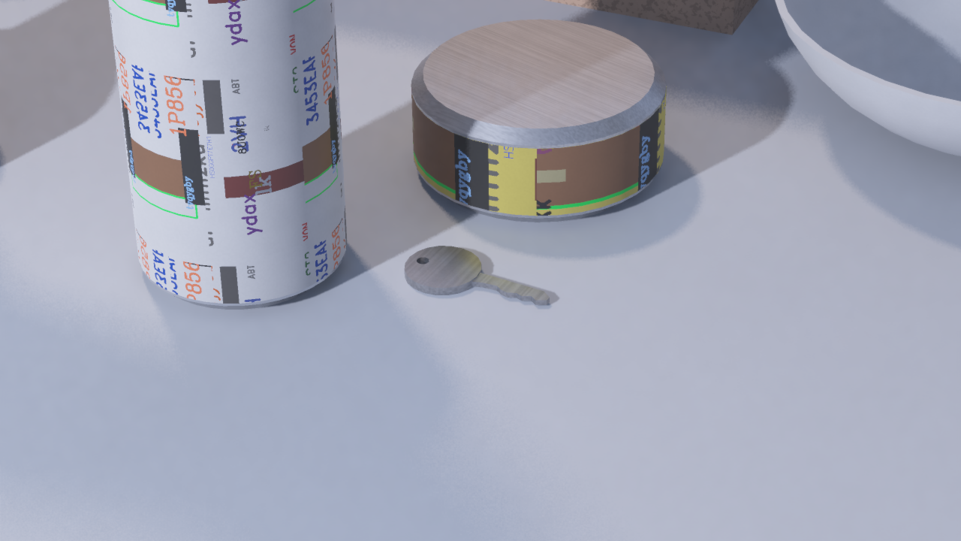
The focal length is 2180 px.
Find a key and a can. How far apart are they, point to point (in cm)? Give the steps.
Key: at (460, 275), depth ~ 68.1 cm
Can: at (538, 119), depth ~ 69.8 cm
Gap across the image ~ 5.6 cm
Depth gap = 69.8 - 68.1 = 1.7 cm
Straight-line distance = sqrt(gap across the image**2 + depth gap**2) = sqrt(5.6**2 + 1.7**2) = 5.9 cm
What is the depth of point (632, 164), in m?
0.710
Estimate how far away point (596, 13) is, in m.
0.839
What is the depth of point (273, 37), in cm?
62.2
